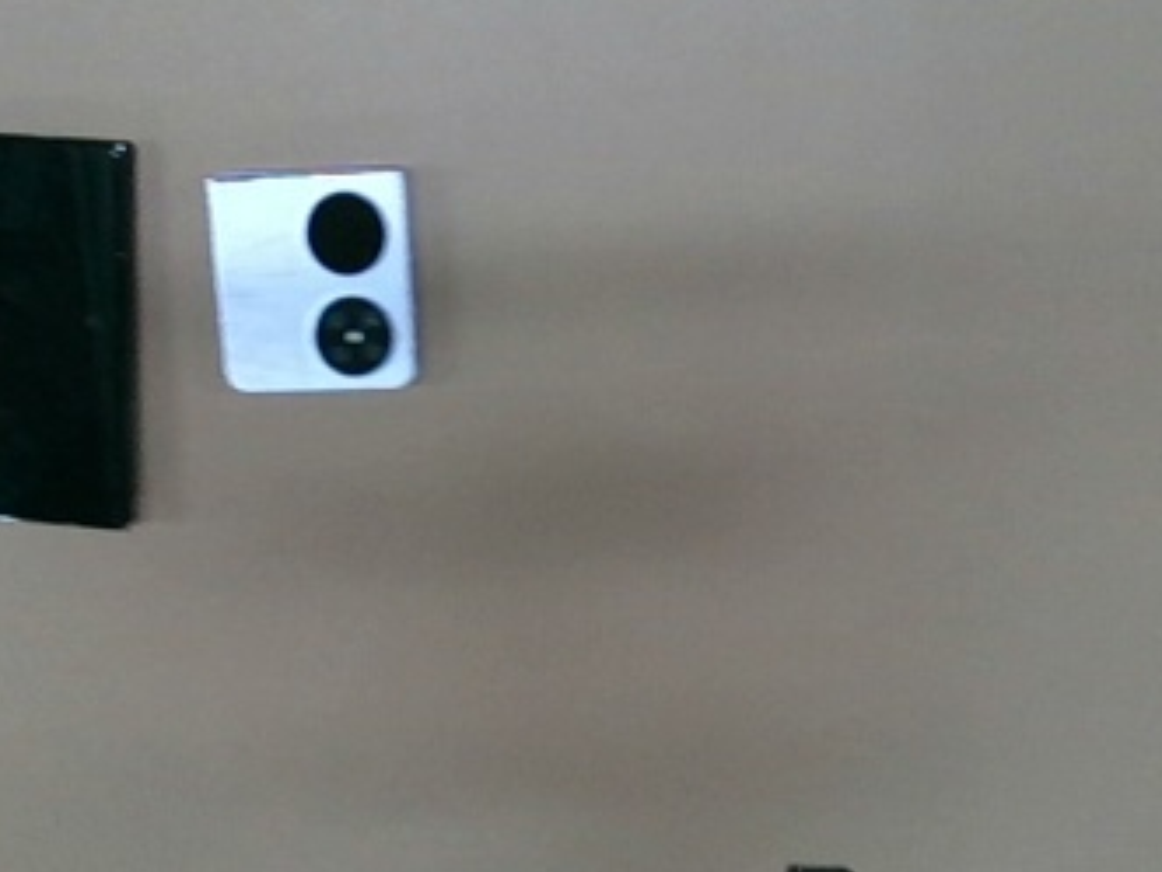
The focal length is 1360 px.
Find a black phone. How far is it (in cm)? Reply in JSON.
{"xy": [36, 208], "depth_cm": 52.0}
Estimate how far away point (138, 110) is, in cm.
51.6
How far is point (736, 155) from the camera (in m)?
0.509
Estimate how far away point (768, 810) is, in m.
0.588
